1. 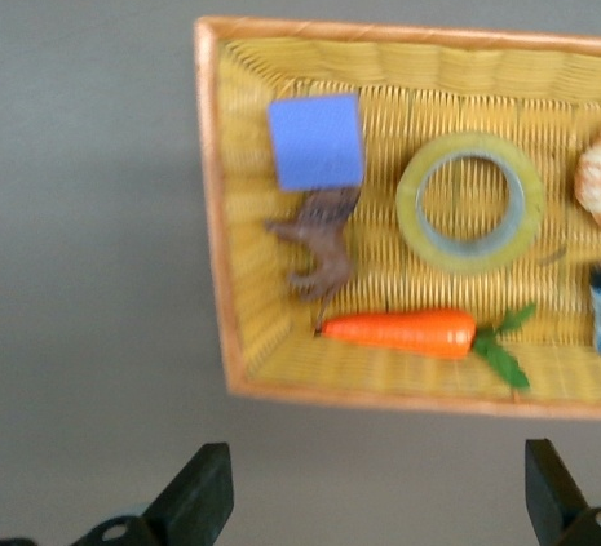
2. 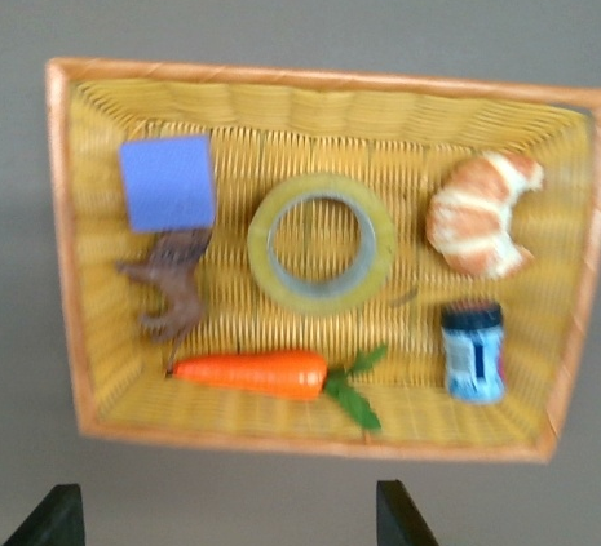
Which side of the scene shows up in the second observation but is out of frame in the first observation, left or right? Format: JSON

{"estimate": "right"}

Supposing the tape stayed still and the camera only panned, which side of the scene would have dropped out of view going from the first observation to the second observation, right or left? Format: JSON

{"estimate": "left"}

